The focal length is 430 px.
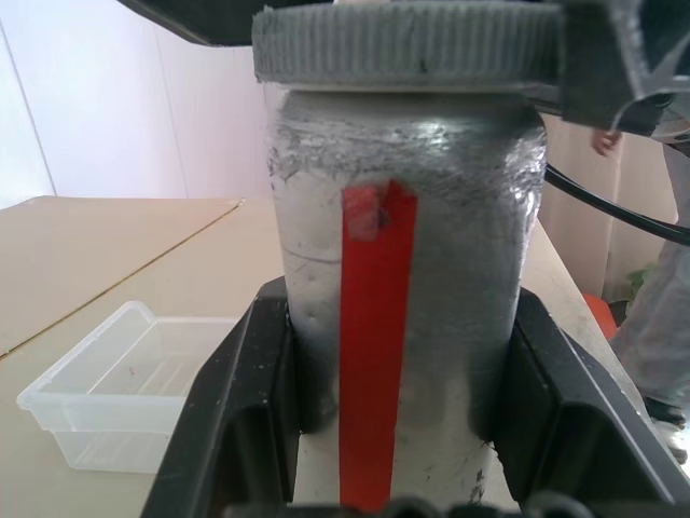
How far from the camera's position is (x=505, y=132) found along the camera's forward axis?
0.190ft

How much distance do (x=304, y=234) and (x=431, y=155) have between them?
2.1 cm

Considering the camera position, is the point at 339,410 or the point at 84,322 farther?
the point at 84,322

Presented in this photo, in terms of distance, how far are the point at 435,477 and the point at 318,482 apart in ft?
0.074

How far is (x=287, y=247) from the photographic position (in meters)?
0.067

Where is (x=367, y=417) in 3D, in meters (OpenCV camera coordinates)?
(0.003, 0.026, 0.070)

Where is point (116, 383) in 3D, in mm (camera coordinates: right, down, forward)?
(-132, 72, 240)

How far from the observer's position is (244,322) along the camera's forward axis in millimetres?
74

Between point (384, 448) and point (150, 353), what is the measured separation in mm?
237

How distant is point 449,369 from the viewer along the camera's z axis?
66mm

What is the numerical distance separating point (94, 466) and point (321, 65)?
9.14 inches

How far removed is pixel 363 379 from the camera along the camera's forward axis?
0.066m

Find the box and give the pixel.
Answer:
(109, 399)

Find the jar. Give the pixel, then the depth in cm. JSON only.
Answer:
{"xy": [399, 271], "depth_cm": 6.0}

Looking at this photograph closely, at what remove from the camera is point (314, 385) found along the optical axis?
7.3 centimetres

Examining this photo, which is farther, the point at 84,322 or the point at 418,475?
the point at 84,322

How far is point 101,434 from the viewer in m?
0.203

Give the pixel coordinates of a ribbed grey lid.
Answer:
[405, 43]

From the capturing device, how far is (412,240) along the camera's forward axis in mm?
58
